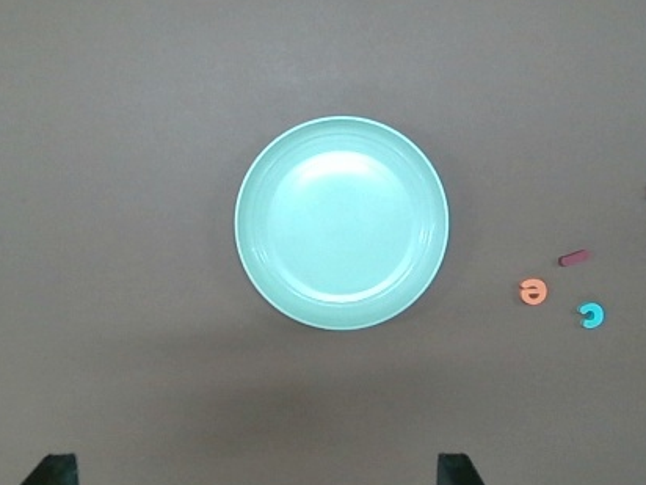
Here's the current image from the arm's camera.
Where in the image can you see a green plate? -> <341, 222>
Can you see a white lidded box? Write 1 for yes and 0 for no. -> 0
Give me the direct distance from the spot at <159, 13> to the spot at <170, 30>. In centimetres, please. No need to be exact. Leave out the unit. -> 2
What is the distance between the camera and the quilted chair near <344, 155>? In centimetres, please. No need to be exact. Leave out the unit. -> not in frame
